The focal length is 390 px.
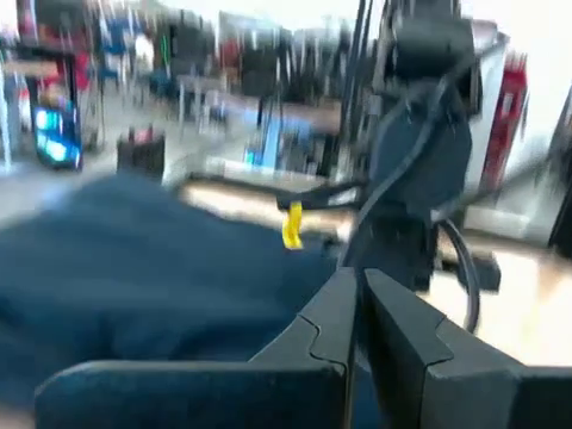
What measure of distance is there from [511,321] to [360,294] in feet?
1.523

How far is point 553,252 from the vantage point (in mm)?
722

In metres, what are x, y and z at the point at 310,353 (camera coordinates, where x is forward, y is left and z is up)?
(0.060, -0.004, -0.022)

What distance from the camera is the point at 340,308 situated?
77mm

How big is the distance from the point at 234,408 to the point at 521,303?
586mm

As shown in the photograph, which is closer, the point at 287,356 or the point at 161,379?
the point at 161,379

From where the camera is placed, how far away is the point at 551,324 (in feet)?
1.492

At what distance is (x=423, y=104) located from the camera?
223 millimetres

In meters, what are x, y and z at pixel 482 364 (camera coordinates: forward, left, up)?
(0.055, -0.030, -0.023)

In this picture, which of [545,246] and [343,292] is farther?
[545,246]

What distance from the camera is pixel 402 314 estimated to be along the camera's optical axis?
7.4 centimetres

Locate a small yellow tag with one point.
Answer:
(293, 227)

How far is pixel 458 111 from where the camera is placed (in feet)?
0.722

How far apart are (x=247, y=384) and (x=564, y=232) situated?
34.16 inches

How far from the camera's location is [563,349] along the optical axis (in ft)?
1.320

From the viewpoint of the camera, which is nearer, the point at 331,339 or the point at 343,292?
the point at 331,339

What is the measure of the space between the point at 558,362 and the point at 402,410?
424 mm

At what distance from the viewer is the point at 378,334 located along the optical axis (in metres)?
0.082
